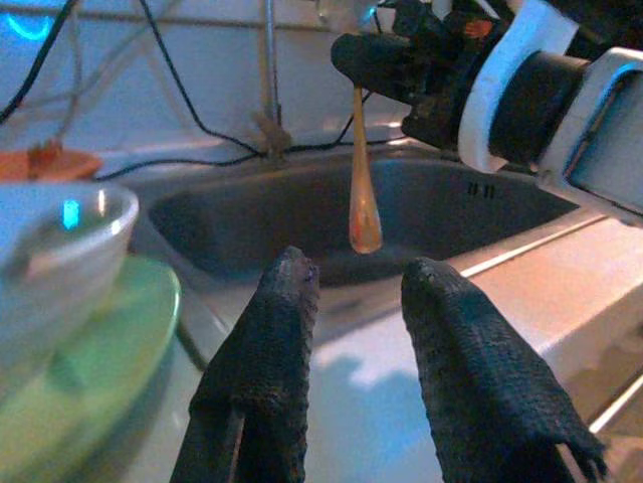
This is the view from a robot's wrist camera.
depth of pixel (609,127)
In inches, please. 5.6
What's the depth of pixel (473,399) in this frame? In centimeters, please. 6.1
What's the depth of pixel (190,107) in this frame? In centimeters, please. 58.3
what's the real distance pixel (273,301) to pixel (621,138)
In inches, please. 5.3
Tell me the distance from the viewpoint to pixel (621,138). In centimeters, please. 14.0
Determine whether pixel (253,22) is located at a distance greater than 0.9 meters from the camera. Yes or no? No.
